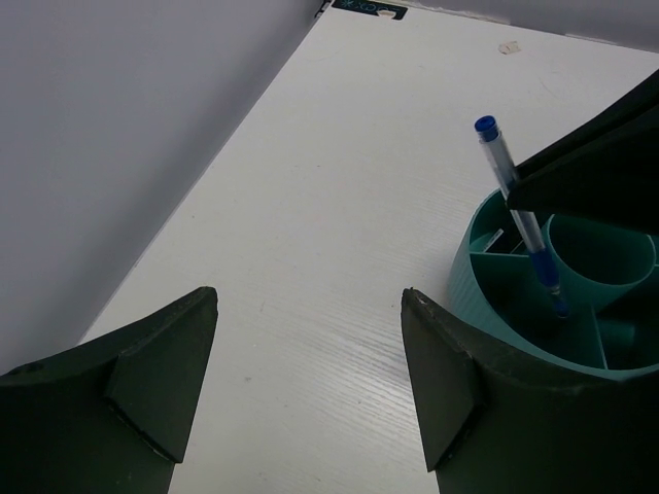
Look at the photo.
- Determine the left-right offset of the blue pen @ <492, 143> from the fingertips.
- 76 millimeters to the right.
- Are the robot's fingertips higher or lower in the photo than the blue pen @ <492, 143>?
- Lower.
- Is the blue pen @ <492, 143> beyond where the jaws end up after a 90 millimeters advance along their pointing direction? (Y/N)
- N.
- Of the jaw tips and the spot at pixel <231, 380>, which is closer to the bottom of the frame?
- The spot at pixel <231, 380>.
